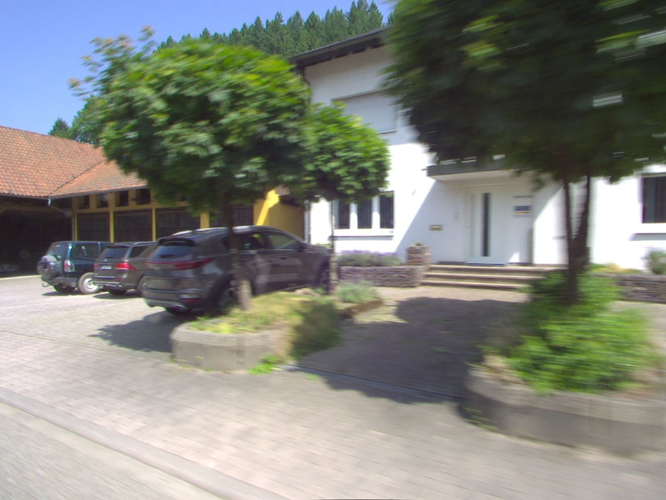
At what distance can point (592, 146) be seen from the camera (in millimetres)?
3065

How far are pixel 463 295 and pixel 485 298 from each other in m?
0.59

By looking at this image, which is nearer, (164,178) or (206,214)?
(164,178)

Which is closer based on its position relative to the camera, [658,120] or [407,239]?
[658,120]

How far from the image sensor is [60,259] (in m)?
14.7

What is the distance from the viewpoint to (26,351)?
654 cm

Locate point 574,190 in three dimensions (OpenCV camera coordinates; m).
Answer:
(2.04, -0.48, 3.34)

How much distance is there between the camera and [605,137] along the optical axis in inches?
105

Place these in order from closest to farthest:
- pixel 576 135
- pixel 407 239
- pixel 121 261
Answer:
pixel 576 135 → pixel 407 239 → pixel 121 261

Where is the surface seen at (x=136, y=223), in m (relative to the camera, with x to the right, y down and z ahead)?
(-10.66, -1.38, 23.04)

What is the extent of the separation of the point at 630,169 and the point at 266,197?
494cm

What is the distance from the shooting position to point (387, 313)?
7.23 meters

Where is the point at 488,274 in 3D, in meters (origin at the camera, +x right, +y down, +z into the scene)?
(3.74, 0.57, 9.55)

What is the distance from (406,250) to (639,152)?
7.55 m

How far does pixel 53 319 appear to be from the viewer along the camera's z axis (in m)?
9.07

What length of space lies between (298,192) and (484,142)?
2.63m

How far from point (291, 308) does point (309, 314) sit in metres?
0.31

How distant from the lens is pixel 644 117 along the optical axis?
2.52 meters

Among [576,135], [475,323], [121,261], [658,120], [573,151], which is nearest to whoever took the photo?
[576,135]

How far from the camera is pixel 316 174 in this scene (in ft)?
22.6

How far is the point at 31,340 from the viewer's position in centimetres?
721

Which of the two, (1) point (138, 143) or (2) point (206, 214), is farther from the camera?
(2) point (206, 214)

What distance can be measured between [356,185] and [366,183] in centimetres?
25
